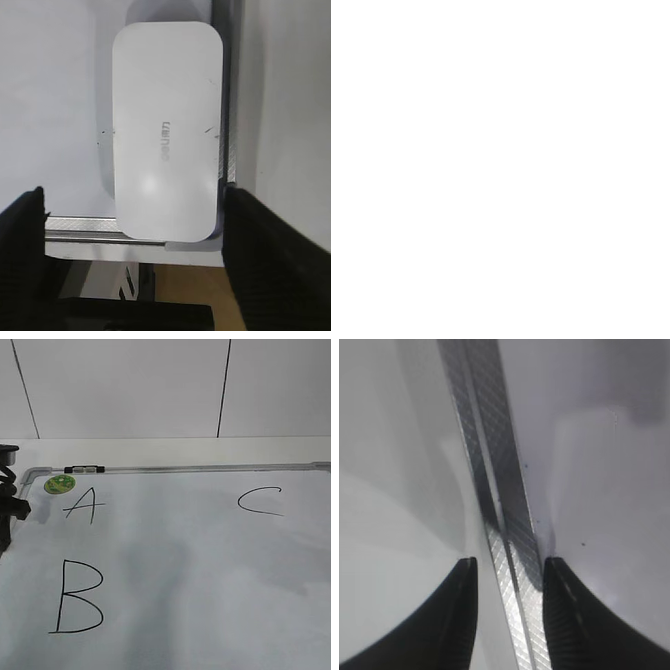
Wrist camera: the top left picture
Prompt: Can you confirm the eraser @ [167, 131] lies to the right of the end effector? True or false?
Response: True.

Prompt: Quick sanity check: is the board @ [5, 82] closer than 40cm to the end effector tips? True or false?
Response: True.

Prompt: How far ahead, along the approach direction, is the eraser @ [167, 131] from the gripper fingers?
Response: About 9cm.

